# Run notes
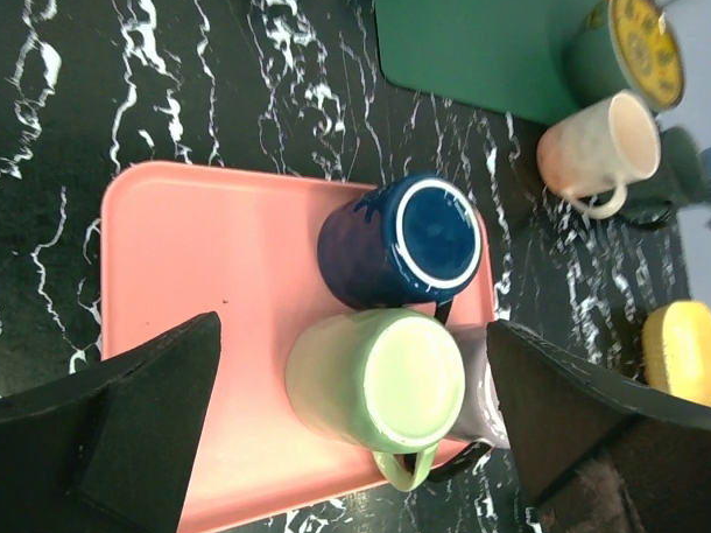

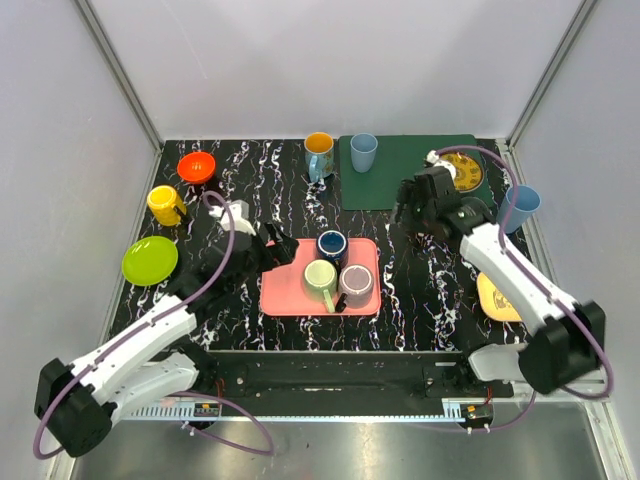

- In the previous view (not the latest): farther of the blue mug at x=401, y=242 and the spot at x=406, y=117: spot at x=406, y=117
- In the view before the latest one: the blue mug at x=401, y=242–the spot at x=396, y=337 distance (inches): 2.2
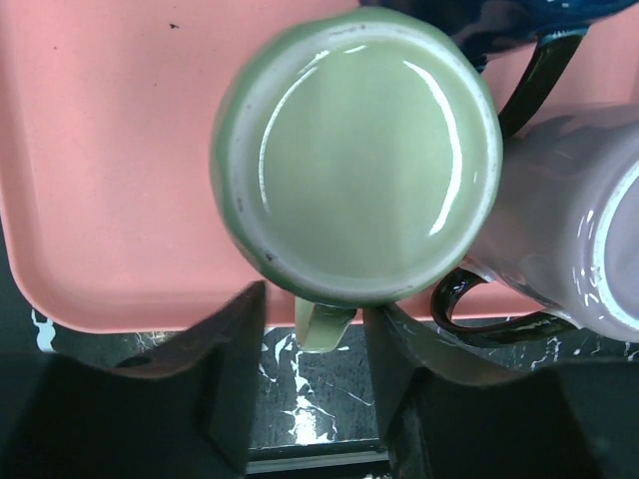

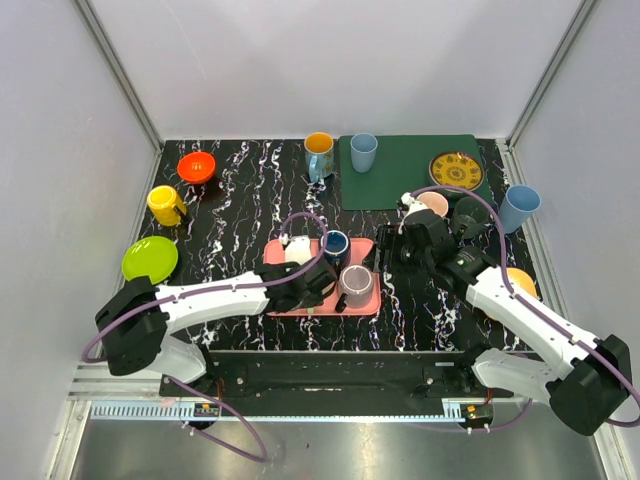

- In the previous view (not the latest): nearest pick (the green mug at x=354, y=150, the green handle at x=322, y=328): green mug
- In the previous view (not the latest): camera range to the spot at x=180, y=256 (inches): 7.3
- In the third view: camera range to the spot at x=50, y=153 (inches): 6.5
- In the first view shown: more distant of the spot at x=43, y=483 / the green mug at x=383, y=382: green mug at x=383, y=382
